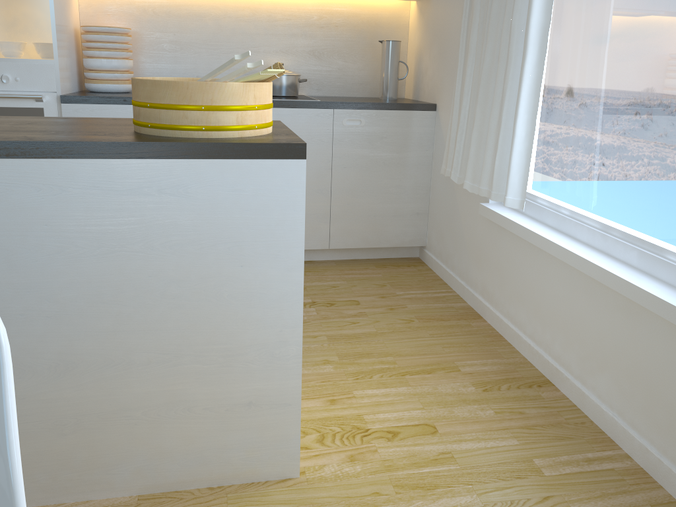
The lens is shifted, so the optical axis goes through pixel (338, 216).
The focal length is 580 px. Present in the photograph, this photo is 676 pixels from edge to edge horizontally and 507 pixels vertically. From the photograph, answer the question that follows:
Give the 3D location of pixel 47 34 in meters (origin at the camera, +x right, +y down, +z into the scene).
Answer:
(-1.68, -1.05, 3.37)

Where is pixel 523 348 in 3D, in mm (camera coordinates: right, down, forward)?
(769, 545, 2419)

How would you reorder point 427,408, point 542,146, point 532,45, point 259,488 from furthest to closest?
point 542,146 > point 532,45 > point 427,408 > point 259,488

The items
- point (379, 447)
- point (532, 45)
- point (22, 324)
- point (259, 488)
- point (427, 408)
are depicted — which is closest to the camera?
point (22, 324)

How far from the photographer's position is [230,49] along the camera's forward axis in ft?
11.8

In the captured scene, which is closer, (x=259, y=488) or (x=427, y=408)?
(x=259, y=488)

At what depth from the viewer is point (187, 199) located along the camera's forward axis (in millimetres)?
1400

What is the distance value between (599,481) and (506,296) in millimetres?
978

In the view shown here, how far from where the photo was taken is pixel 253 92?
150cm

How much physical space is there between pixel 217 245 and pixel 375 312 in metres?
1.49

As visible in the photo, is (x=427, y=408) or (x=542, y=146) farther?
(x=542, y=146)

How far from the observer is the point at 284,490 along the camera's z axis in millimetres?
1608

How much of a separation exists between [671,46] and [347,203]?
1936 mm

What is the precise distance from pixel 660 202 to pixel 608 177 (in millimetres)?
256

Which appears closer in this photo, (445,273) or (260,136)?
(260,136)

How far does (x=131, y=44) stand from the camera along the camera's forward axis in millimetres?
3331

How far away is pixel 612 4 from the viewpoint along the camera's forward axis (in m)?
2.00

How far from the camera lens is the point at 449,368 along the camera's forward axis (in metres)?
2.30

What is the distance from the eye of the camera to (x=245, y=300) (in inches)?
58.8

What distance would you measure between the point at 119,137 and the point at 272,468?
3.23ft

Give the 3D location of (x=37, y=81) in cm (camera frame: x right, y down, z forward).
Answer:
(-150, -67, 291)

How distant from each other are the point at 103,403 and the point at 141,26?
261 centimetres

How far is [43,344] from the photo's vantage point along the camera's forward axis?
1417 millimetres
